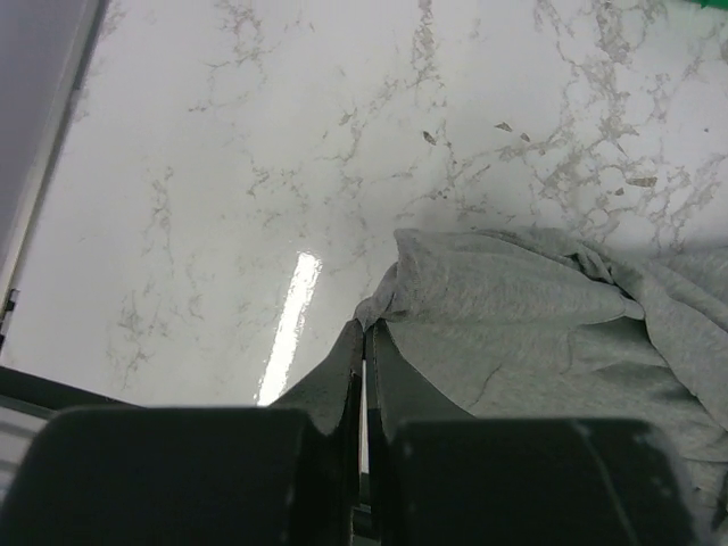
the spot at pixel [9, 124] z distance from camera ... 36.5 centimetres
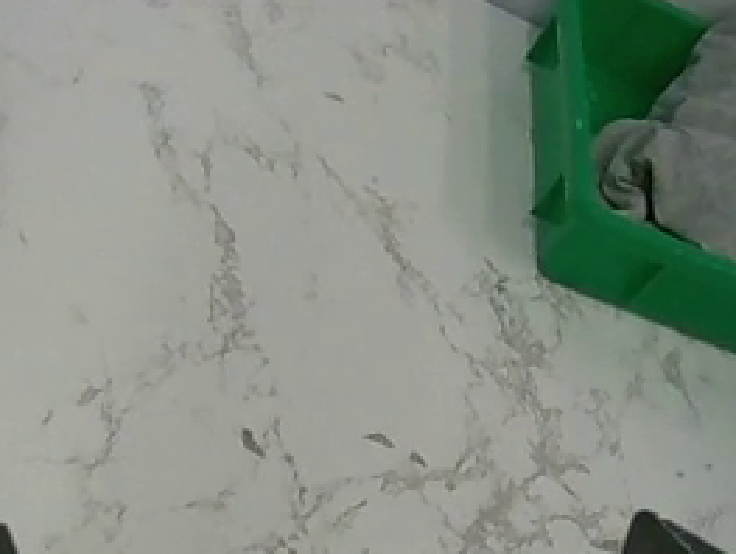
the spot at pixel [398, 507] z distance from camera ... 47.5 centimetres
